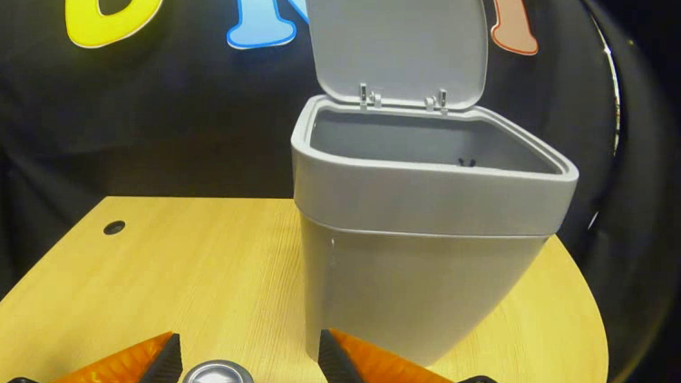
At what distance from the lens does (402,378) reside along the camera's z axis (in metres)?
0.091

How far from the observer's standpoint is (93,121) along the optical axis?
46.0 cm

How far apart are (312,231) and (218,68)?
1.374 feet

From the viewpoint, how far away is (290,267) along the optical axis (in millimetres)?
427

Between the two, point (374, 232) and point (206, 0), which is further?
point (206, 0)

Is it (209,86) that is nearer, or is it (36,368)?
(36,368)

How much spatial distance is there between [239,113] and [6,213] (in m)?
0.782

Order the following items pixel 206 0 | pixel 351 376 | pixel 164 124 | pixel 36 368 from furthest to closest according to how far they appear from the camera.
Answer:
pixel 164 124 → pixel 206 0 → pixel 36 368 → pixel 351 376

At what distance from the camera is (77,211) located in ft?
1.953

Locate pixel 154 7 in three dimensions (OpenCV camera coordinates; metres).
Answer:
(-0.289, -0.399, 0.349)

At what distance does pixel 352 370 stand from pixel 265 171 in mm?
509

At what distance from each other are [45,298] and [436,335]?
603 mm

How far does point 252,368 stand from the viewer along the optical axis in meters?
0.262

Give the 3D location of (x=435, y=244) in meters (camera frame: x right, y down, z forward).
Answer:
(0.062, 0.036, 0.177)

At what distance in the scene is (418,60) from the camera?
0.278m

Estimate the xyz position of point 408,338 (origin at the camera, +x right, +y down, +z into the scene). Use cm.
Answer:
(7.7, 15.3, 24.5)

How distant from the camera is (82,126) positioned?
1.507 feet

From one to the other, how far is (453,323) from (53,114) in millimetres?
877

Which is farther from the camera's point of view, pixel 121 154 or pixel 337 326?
pixel 121 154

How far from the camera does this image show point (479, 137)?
30.0 centimetres

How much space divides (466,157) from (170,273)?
47.0 cm

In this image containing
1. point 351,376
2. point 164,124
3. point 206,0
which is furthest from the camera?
point 164,124

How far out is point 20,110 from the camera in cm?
38.1
